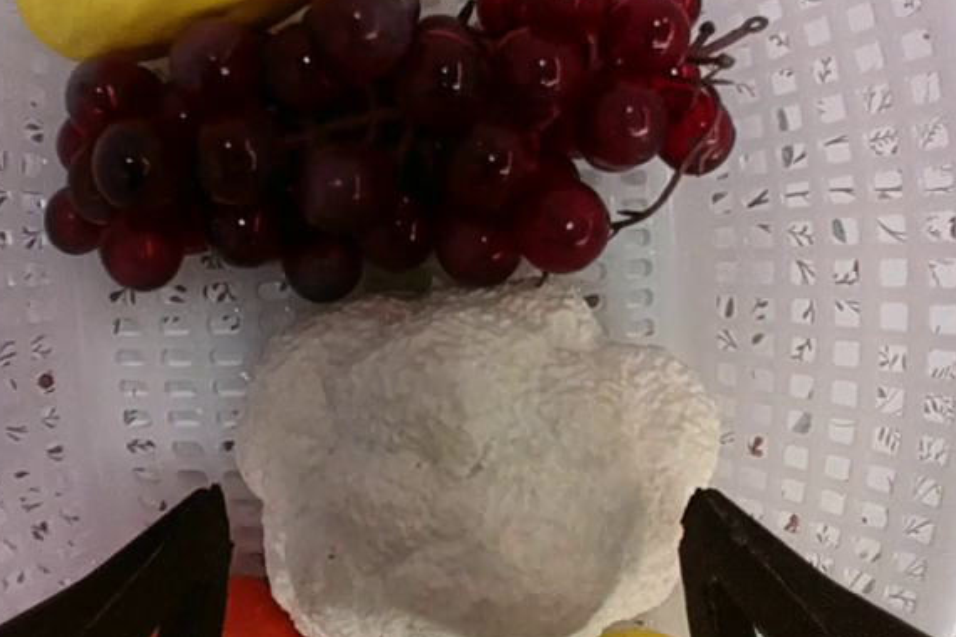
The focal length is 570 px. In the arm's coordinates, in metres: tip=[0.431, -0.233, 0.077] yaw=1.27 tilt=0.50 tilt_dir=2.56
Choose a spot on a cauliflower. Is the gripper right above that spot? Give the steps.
Cauliflower: pixel (477, 470)
Spot straight below the gripper: (456, 526)
Error right in the picture: about 0.004 m
Error up in the picture: about 0.010 m
Picture right, in the arm's axes = (cos(yaw), sin(yaw)) = (cos(1.27), sin(1.27)) = (0.296, 0.955)
Picture up, in the arm's axes = (-sin(yaw), cos(yaw)) = (-0.955, 0.296)
Move = error right * picture right + error up * picture up = 0.004 * (0.296, 0.955) + 0.010 * (-0.955, 0.296) = (-0.008, 0.007) m
Target = tip + move = (0.431, -0.233) + (-0.008, 0.007) = (0.423, -0.226) m
Length of the move = sqrt((-0.008)^2 + 0.007^2) = 0.011 m
Lined up (within 0.02 m)? 0.011 < 0.02, so yes
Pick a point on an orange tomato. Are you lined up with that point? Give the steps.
Orange tomato: pixel (255, 622)
Spot straight below the gripper: (456, 526)
Error right in the picture: about -0.047 m
Error up in the picture: about -0.046 m
Picture right, in the arm's axes = (cos(yaw), sin(yaw)) = (cos(1.27), sin(1.27)) = (0.296, 0.955)
Picture up, in the arm's axes = (-sin(yaw), cos(yaw)) = (-0.955, 0.296)
Move = error right * picture right + error up * picture up = -0.047 * (0.296, 0.955) + (-0.046) * (-0.955, 0.296) = (0.030, -0.059) m
Target = tip + move = (0.431, -0.233) + (0.030, -0.059) = (0.461, -0.292) m
Length of the move = sqrt(0.030^2 + (-0.059)^2) = 0.066 m
Lined up (within 0.02 m)? 0.066 >= 0.02, so no
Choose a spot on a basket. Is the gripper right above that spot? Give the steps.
Basket: pixel (111, 404)
Spot straight below the gripper: (456, 526)
Error right in the picture: about -0.100 m
Error up in the picture: about 0.001 m
Picture right, in the arm's axes = (cos(yaw), sin(yaw)) = (cos(1.27), sin(1.27)) = (0.296, 0.955)
Picture up, in the arm's axes = (-sin(yaw), cos(yaw)) = (-0.955, 0.296)
Move = error right * picture right + error up * picture up = -0.100 * (0.296, 0.955) + 0.001 * (-0.955, 0.296) = (-0.031, -0.095) m
Target = tip + move = (0.431, -0.233) + (-0.031, -0.095) = (0.400, -0.328) m
Length of the move = sqrt((-0.031)^2 + (-0.095)^2) = 0.100 m
Lined up (within 0.02 m)? 0.100 >= 0.02, so no
